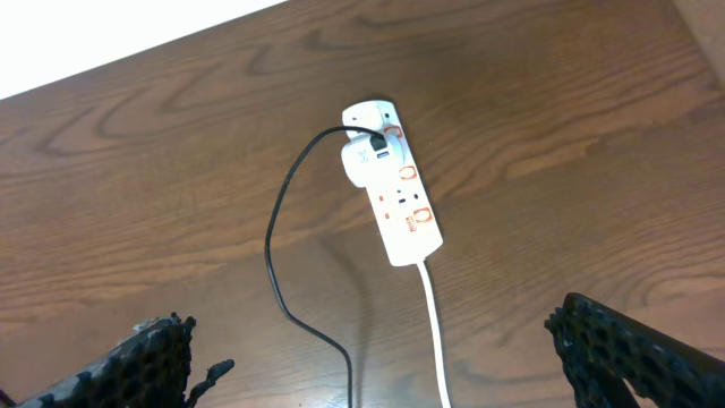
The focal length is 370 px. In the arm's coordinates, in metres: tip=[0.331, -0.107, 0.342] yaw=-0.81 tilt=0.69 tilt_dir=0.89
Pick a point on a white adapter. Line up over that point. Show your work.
White adapter: at (381, 169)
Spot straight below the gripper: (392, 305)
Offset right in the image ≈ -0.009 m
Offset up in the image ≈ 0.148 m
Image right, in the arm's axes = (cos(yaw), sin(yaw)) = (cos(-0.81), sin(-0.81)) = (0.689, -0.724)
Image up, in the arm's axes = (-sin(yaw), cos(yaw)) = (0.724, 0.689)
Move = offset right × image right + offset up × image up = -0.009 × (0.689, -0.724) + 0.148 × (0.724, 0.689) = (0.101, 0.108) m
Goal = tip + move = (0.331, -0.107) + (0.101, 0.108) = (0.432, 0.001) m
Distance to move = √(0.101² + 0.108²) = 0.148 m
Lined up already (within 0.02 m)? 0.148 ≥ 0.02, so no
